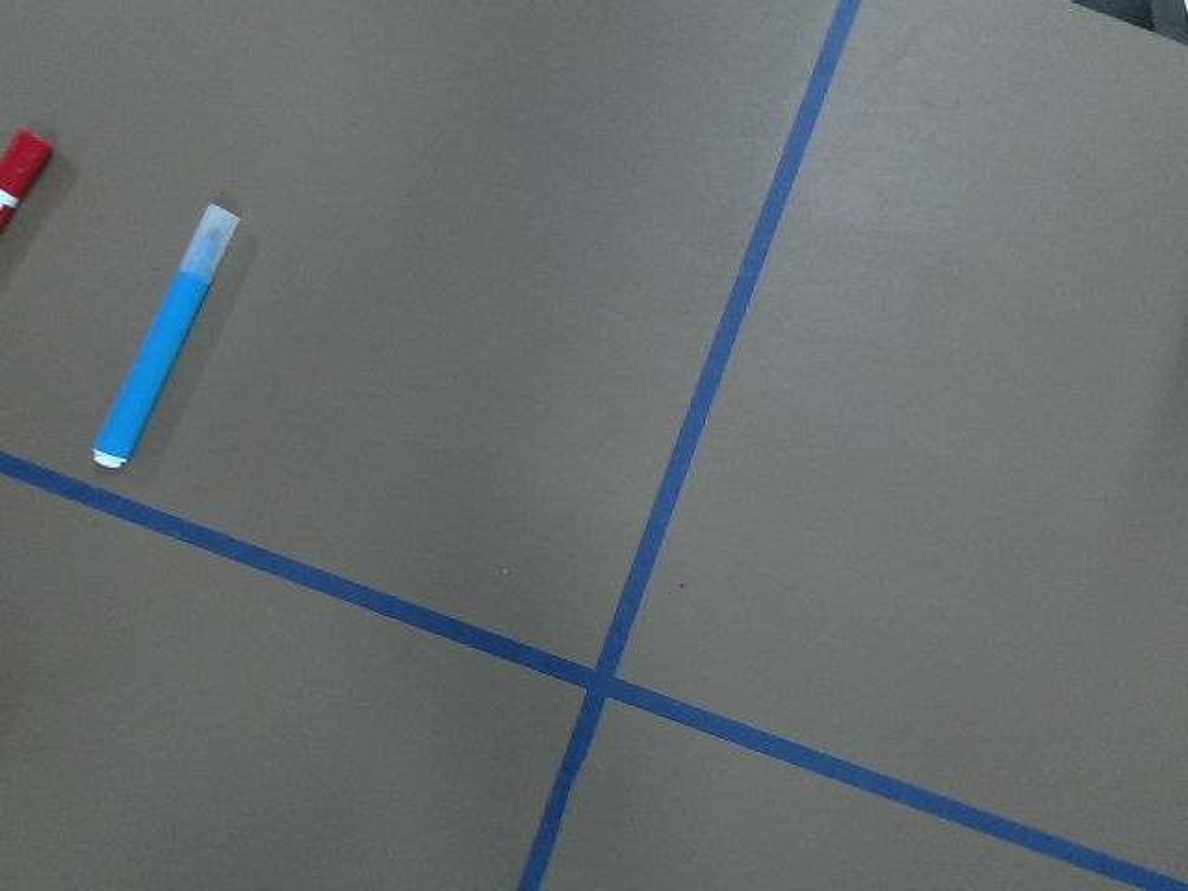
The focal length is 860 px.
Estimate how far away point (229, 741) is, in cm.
40.5
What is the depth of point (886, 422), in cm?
41.8
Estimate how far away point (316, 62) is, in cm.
42.2
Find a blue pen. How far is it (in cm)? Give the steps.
Position in the image: (145, 379)
Opposite edges: (105, 466), (225, 209)
Span in pixels = sqrt((225 - 105)**2 + (466 - 209)**2) = 284 px
Real span ~ 13.4 cm
Depth = focal length * real span / span in pixels = 860 * 13.4 / 284 = 40.6 cm
